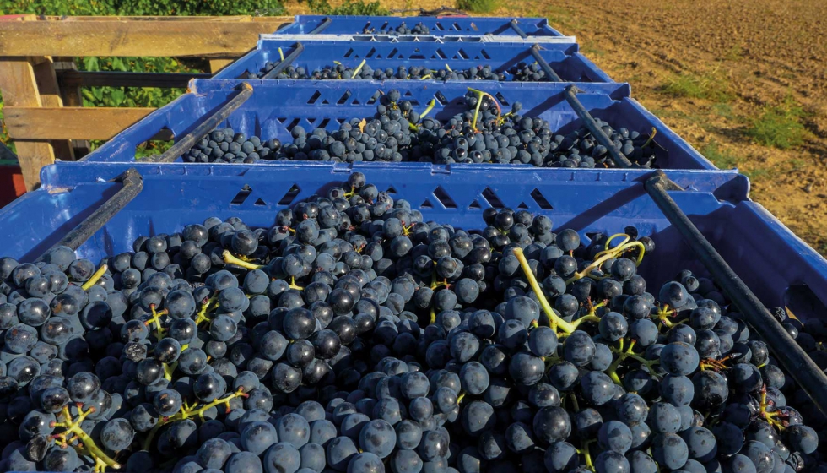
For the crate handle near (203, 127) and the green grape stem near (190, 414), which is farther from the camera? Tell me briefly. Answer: I think the crate handle.
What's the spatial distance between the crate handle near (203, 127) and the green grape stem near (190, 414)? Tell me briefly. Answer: Around 31.9cm.
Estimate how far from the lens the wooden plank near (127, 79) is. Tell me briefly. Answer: Somewhere near 105.8cm.
